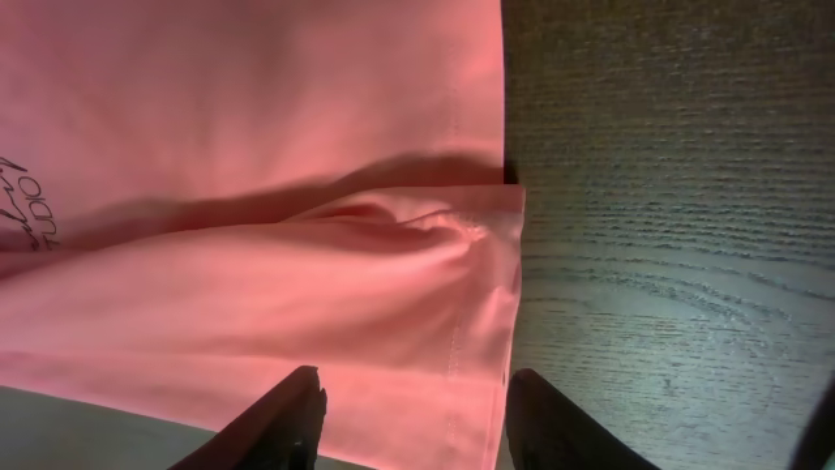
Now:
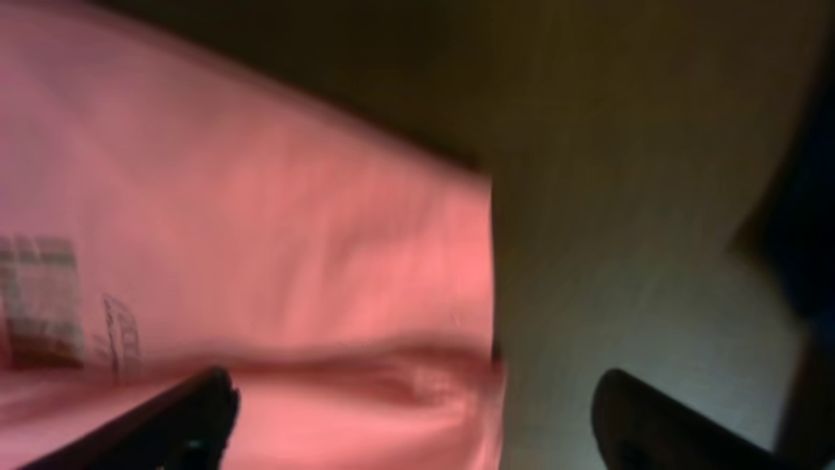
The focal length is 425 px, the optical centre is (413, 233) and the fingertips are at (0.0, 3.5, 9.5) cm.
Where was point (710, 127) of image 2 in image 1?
out of view
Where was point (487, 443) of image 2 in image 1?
[499, 292]
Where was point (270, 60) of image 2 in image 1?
out of view
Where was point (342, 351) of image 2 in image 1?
[297, 195]
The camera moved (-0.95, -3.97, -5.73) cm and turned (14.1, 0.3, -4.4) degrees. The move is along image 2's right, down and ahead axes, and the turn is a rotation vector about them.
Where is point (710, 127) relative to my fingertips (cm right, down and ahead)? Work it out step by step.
In image 1: out of view, so can't triangulate
Depth ≈ 17.0 cm
Right of the camera = (x - centre x) × depth / focal length = (710 - 413) × 17.0 / 425 = 11.9 cm
Down from the camera = (y - centre y) × depth / focal length = (127 - 233) × 17.0 / 425 = -4.2 cm
From the fingertips = (right, down, depth) - fingertips = (11.9, -4.2, 17.0) - (0.0, 3.5, 9.5) = (11.9, -7.7, 7.5) cm
Would the fingertips close on that exact spot? no
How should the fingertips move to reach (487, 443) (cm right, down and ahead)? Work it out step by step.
In image 1: (499, 292)
Lens distortion: small
Without the rotation = (499, 292) rotated by (-14.1, -0.3, 4.4) degrees = (493, 412)
Disparity in y = 412 - 443 = -31 px
Pixels from centre = 412 - 233 = 179 px
Depth = (focal length × move down - pixels from centre × move ahead) / disparity = (425 × (-3.97) - 179 × (-5.73)) / (-31) = (-1687.25 - (-1025.67)) / (-31) = -661.58 / (-31) = 21.3 cm
Right of the camera = (x - centre x) × depth / focal length = (487 - 413) × 21.3 / 425 = 3.7 cm
Down from the camera = (y - centre y) × depth / focal length = (443 - 233) × 21.3 / 425 = 10.5 cm
From the fingertips = (right, down, depth) - fingertips = (3.7, 10.5, 21.3) - (0.0, 3.5, 9.5) = (3.7, 7.0, 11.8) cm
Would the fingertips close on that exact spot? no
